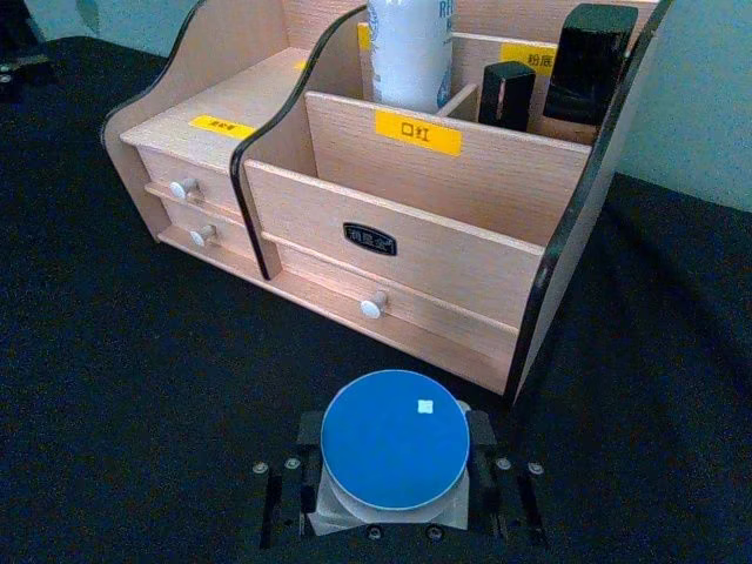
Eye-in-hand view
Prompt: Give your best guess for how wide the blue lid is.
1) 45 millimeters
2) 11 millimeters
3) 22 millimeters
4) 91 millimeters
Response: 1

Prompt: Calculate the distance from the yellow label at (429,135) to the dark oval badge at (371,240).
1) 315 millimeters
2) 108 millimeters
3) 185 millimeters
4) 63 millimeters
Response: 4

